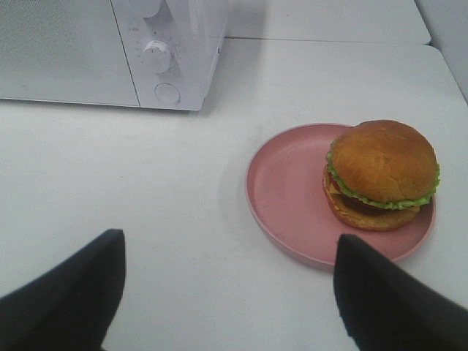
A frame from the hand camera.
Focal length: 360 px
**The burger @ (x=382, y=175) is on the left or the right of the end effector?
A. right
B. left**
A

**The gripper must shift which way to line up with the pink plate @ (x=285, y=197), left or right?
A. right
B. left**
A

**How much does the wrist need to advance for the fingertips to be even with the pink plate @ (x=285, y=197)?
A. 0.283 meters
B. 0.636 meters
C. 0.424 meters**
A

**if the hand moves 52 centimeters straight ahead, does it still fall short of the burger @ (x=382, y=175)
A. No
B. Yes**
A

